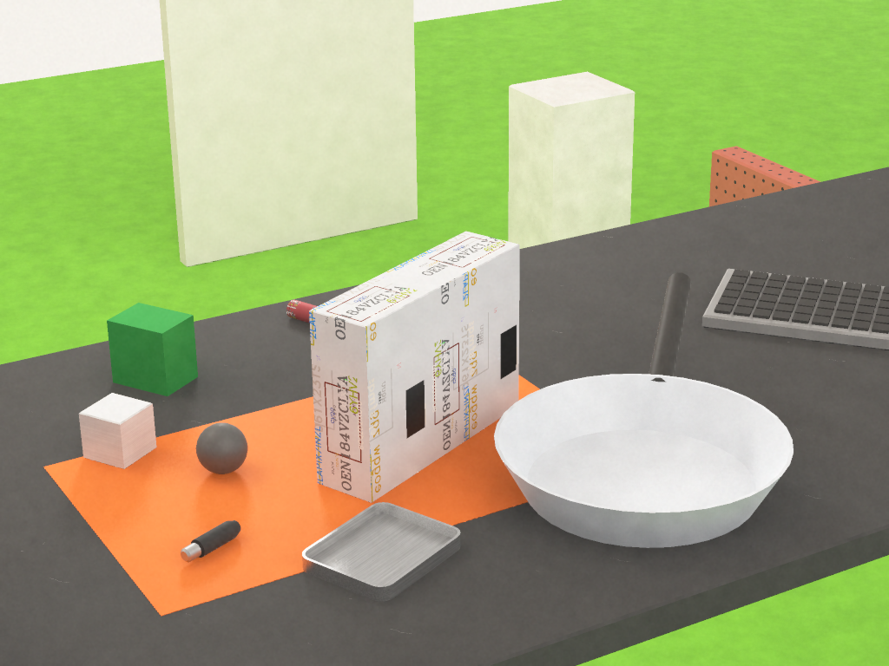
- spatial distance the surface at [836, 80] to the tray at [381, 551] (metres): 4.81
- real distance the plug at [211, 540] to the pan at [644, 450] (metres): 0.38
- the pan at [644, 450] camera distance (metres): 1.47
- farther item, the plug at [211, 540] vs the surface at [147, 97]: surface at [147, 97]
- the tray at [381, 551] z distance from camera (metres): 1.32
